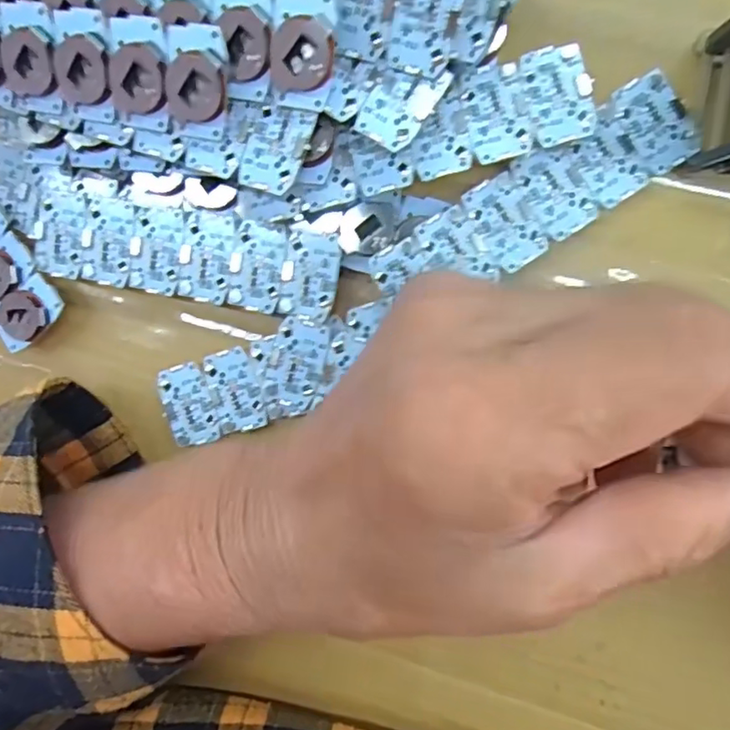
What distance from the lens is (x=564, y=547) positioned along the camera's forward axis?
125mm

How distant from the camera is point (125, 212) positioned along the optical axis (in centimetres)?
20.3

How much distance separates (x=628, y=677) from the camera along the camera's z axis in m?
0.212

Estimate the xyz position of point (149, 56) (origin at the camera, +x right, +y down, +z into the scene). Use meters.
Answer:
(-0.062, -0.088, 0.168)

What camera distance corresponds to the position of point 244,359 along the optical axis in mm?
211

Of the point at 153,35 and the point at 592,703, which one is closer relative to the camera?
the point at 153,35

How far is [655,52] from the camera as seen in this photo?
19.6cm

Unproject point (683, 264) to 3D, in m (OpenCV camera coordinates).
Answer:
(0.103, -0.033, 0.203)

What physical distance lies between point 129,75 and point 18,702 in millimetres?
183

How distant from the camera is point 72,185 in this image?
0.209 metres

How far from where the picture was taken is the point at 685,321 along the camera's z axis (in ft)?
0.348

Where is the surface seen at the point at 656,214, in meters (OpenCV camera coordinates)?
(0.093, -0.048, 0.201)

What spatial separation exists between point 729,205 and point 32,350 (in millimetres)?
247

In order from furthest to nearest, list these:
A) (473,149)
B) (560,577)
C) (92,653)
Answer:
1. (473,149)
2. (92,653)
3. (560,577)

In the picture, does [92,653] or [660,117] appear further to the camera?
[660,117]

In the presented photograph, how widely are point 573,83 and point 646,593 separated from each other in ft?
0.556

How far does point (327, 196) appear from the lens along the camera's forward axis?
0.624ft

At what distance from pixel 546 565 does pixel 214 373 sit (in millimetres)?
132

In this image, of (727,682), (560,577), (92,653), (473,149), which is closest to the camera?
(560,577)

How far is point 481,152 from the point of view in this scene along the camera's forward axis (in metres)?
0.187

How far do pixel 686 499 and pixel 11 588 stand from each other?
0.164 meters

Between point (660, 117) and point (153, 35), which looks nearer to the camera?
point (153, 35)
